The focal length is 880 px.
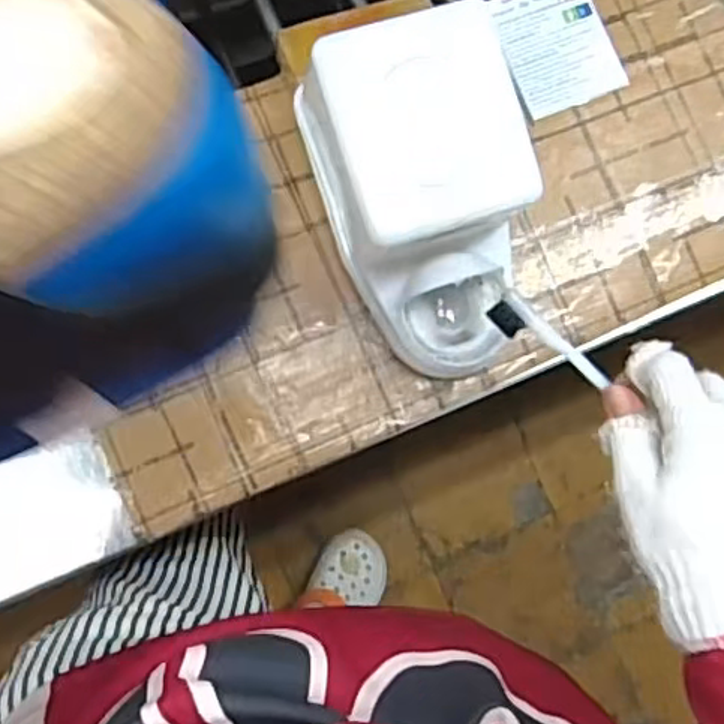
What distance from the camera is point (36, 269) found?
15.6 centimetres

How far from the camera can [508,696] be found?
393 mm

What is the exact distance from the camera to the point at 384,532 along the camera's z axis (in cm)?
132.5

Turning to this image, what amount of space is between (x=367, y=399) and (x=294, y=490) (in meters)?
0.776

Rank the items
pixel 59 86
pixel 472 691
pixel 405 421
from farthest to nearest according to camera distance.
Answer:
pixel 405 421 → pixel 472 691 → pixel 59 86

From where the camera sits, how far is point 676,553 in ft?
1.340

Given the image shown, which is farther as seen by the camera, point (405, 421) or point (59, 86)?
point (405, 421)

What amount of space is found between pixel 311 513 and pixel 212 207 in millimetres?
1166

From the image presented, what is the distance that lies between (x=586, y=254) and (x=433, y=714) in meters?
0.320

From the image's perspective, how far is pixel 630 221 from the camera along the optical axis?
57.6 centimetres

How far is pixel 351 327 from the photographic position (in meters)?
0.548

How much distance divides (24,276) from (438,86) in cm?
33.5

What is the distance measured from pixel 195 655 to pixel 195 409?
7.50 inches

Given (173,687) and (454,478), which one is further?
(454,478)

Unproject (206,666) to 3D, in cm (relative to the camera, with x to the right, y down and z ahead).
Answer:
(-6.5, 12.7, 37.1)

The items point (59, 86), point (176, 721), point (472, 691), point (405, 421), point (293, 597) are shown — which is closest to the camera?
point (59, 86)

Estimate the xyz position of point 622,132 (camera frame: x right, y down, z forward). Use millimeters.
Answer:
(174, -153, 584)

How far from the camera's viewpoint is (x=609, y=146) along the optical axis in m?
0.583

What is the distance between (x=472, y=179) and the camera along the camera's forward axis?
45.3cm

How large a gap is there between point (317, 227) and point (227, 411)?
5.02 inches

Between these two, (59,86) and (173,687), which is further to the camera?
(173,687)

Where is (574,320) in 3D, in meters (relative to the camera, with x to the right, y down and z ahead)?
(0.137, -0.027, 0.564)

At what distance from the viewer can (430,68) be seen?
450 millimetres
